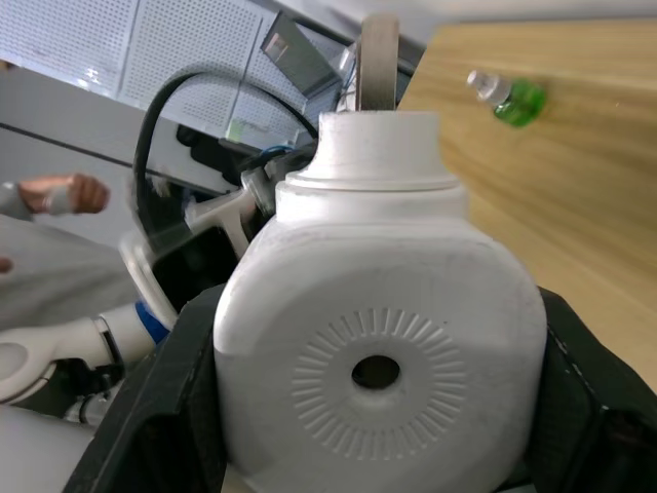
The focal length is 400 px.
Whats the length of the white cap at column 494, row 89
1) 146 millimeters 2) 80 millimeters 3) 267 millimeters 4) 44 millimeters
4

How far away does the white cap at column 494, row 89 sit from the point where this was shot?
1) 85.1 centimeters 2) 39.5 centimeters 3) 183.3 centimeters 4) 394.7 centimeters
2

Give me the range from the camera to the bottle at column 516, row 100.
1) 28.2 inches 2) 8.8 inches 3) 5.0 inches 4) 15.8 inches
4

